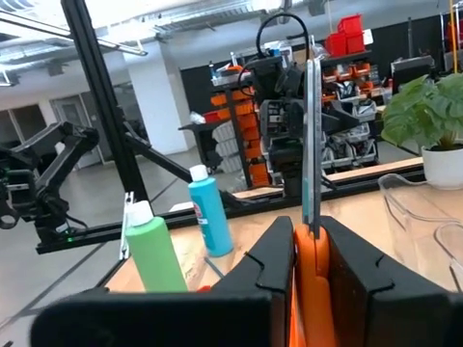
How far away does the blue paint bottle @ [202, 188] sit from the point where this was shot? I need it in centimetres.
52.2cm

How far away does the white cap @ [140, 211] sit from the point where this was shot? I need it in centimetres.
37.6cm

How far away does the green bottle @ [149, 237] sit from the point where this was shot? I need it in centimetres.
37.2cm

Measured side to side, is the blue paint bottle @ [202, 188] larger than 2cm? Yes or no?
yes

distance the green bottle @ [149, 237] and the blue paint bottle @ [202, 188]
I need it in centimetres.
16.2cm

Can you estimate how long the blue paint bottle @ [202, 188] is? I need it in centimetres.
16.5cm

